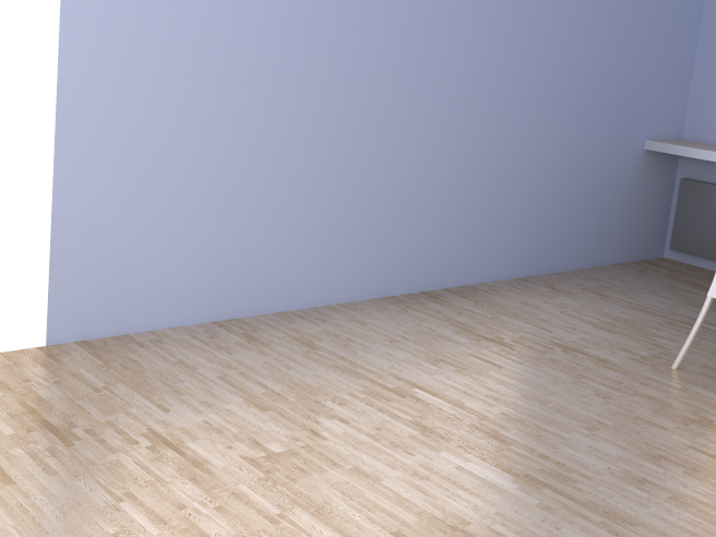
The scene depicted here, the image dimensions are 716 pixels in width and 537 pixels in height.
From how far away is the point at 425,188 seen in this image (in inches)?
202

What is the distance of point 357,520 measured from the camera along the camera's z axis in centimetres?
280

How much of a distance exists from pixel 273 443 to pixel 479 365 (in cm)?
128

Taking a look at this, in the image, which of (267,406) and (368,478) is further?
(267,406)

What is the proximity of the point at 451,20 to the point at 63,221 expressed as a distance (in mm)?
2279

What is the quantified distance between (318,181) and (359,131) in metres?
0.34

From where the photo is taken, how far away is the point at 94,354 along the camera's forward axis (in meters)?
3.87

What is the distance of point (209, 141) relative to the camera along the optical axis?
4168mm

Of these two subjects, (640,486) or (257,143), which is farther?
(257,143)

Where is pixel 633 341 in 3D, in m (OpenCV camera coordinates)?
(1.36, 0.36, 4.81)

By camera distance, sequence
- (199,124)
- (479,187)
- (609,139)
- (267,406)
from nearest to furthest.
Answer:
(267,406) < (199,124) < (479,187) < (609,139)

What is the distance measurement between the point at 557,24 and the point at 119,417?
351 cm

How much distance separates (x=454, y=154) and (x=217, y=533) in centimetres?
302

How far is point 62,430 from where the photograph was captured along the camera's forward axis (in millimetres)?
3172

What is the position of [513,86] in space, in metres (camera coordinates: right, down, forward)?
(0.87, -1.02, 5.40)

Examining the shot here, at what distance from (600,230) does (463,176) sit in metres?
1.45

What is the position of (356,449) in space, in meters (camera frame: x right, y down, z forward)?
(-0.01, 0.60, 3.26)

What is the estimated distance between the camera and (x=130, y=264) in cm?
407

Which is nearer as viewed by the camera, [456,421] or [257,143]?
[456,421]

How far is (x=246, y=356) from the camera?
403 centimetres

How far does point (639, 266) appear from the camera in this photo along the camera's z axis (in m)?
6.50

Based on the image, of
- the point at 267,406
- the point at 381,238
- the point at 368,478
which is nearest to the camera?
the point at 368,478

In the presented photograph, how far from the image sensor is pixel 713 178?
21.5 feet
